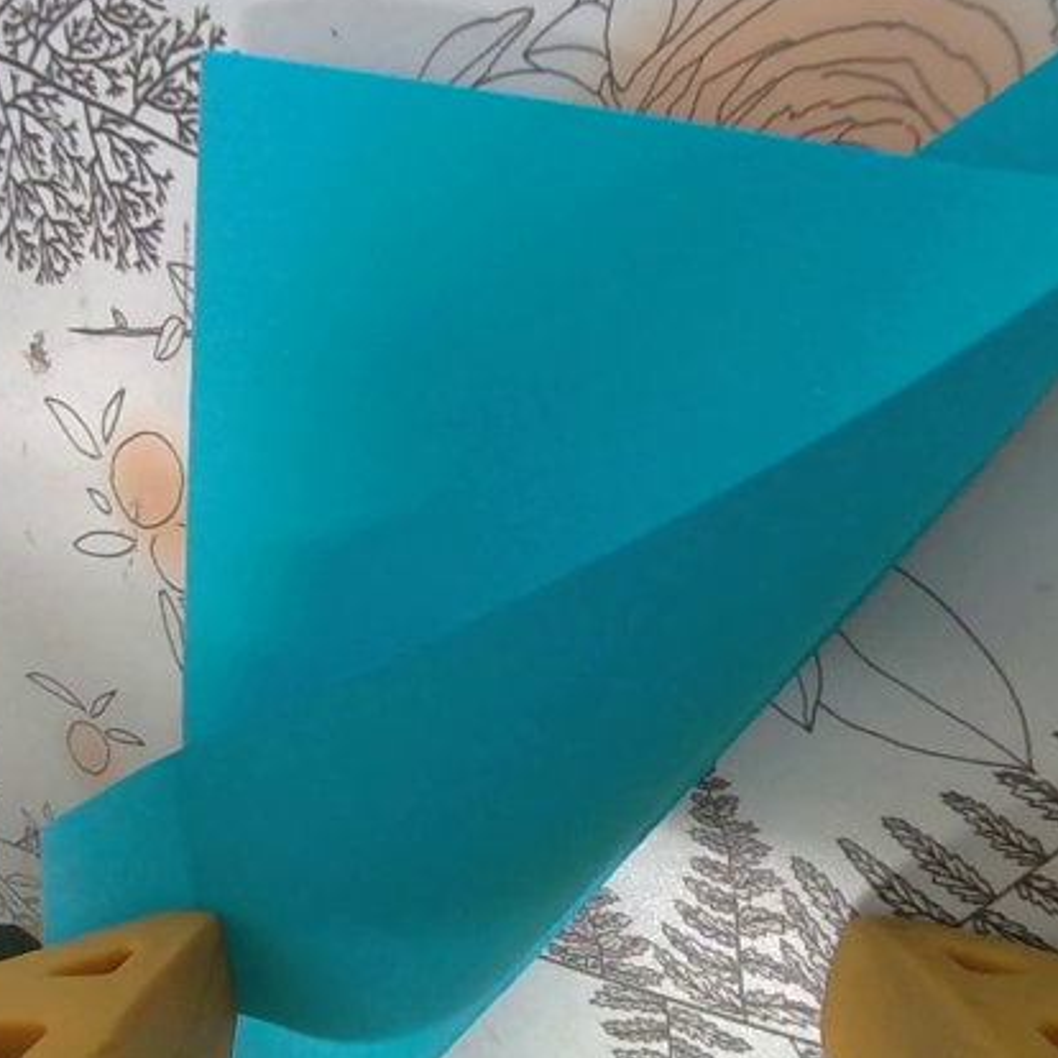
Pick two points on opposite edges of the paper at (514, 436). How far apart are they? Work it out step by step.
Real size ≈ 7.6 cm
Edges: (201, 151), (783, 681)
Apparent size = sqrt((783 - 201)^2 + (681 - 151)^2) = 787 px
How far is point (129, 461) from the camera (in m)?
0.120
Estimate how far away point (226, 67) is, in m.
0.096
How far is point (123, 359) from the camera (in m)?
0.116
